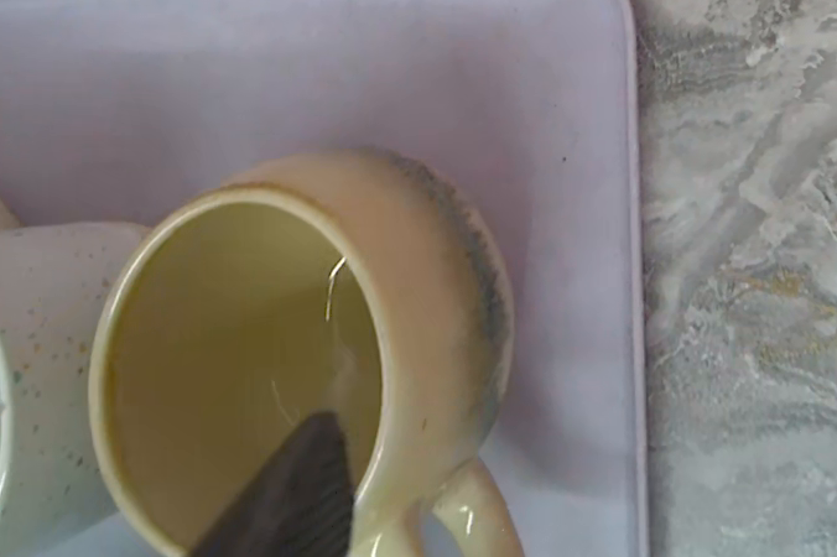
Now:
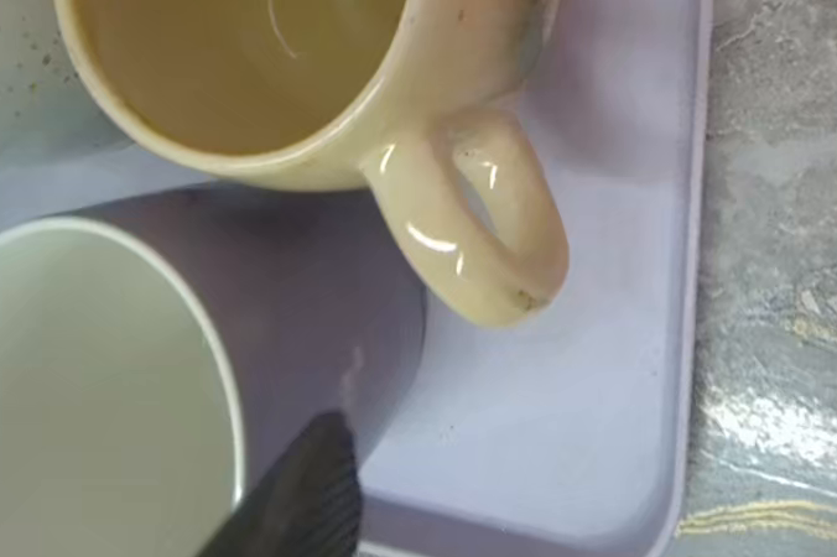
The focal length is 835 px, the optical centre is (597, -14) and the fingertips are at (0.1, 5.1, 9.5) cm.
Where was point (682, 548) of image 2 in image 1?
out of view
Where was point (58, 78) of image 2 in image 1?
[89, 478]
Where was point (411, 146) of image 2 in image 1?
[392, 536]
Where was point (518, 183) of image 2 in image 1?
[487, 530]
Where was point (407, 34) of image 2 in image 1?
[381, 451]
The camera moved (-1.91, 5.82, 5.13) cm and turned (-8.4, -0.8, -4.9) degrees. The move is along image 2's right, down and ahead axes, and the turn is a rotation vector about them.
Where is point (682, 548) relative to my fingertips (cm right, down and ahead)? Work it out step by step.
In image 1: out of view, so can't triangulate
Estimated depth ≈ 22.4 cm
Right of the camera ≈ 2.3 cm
Down from the camera ≈ 14.1 cm
From the fingertips = (right, down, depth) - fingertips = (2.3, 14.1, 22.4) - (0.1, 5.1, 9.5) = (2.2, 9.0, 12.9) cm
If I closed now, would that point be between the fingertips? no
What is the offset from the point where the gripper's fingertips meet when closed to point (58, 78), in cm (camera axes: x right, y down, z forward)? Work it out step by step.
In image 1: (89, 478)
Lens distortion: small, but non-square pixels can throw off triangulation
Estimated depth ≈ 19.8 cm
Right of the camera ≈ -12.8 cm
Down from the camera ≈ 2.0 cm
From the fingertips = (right, down, depth) - fingertips = (-12.8, 2.0, 19.8) - (0.1, 5.1, 9.5) = (-12.9, -3.1, 10.3) cm
If I closed now, would that point be between the fingertips? no
